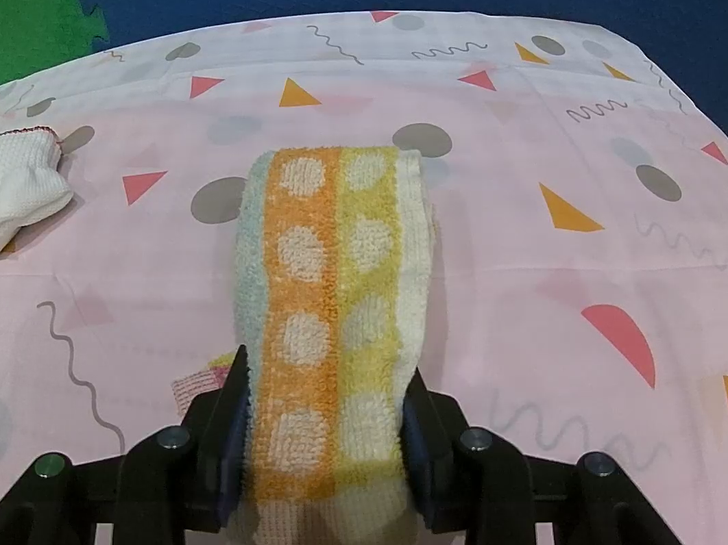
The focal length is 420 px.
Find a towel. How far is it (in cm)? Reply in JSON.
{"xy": [334, 226], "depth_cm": 11.9}
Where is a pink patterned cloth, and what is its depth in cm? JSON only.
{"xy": [627, 297], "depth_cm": 13.4}
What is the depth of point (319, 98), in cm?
24.2
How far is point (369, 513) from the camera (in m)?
0.076
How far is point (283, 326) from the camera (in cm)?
10.3
